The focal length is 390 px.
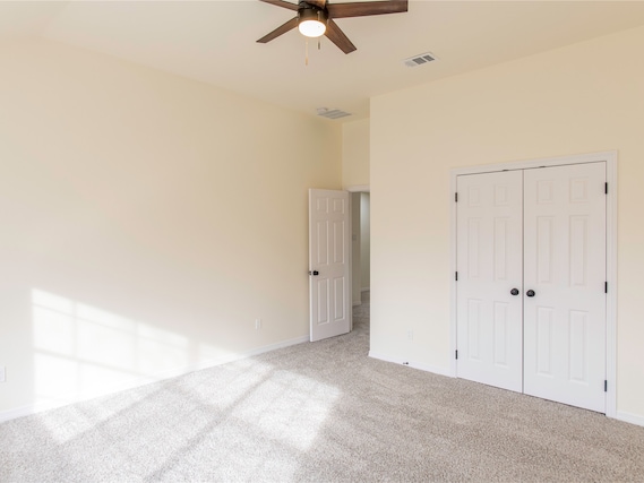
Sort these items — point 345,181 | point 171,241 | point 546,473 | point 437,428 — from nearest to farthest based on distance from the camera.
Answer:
point 546,473
point 437,428
point 171,241
point 345,181

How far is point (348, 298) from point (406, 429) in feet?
9.62

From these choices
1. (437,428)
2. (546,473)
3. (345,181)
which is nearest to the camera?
(546,473)

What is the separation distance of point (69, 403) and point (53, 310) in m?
0.81

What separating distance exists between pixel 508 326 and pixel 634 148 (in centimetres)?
178

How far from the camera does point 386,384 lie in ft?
12.6

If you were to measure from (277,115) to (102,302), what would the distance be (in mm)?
2959

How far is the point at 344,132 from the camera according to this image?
5825mm

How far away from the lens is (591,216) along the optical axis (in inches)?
129

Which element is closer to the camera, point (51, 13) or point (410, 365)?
point (51, 13)

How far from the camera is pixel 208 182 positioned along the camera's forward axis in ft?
14.1

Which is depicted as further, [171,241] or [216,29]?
[171,241]

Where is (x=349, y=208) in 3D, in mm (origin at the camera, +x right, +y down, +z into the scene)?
(400, -487, 5814)

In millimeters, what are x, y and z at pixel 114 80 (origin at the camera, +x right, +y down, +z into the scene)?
(-1906, -1479, 3590)

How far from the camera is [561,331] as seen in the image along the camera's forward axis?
3.43 metres

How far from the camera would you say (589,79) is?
328 cm

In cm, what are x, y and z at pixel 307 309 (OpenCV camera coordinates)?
(-20, 94, 543)

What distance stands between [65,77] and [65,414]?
279 centimetres

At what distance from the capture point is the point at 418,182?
4307 mm

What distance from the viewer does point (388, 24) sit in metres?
2.99

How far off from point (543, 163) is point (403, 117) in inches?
61.0

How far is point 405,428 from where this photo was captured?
9.72ft

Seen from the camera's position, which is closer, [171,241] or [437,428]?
[437,428]
